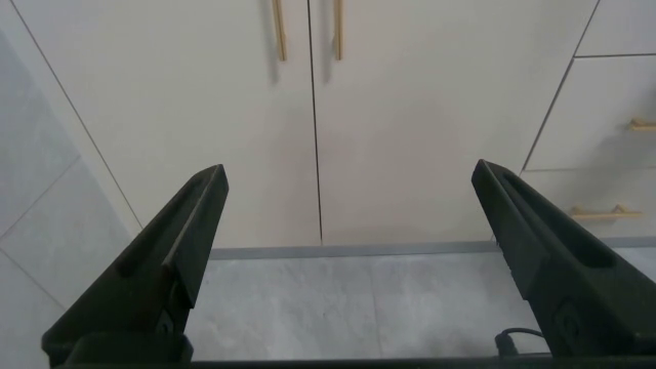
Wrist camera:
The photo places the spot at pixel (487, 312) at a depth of 0.757 m.
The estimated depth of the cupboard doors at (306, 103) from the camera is 0.543 m.
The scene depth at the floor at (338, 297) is 0.797 m.
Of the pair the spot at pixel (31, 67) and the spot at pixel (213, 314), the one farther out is the spot at pixel (213, 314).
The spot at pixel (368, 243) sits 0.777 m from the camera.
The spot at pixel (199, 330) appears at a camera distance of 0.743 m.
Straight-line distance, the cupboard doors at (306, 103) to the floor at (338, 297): 0.476 m.
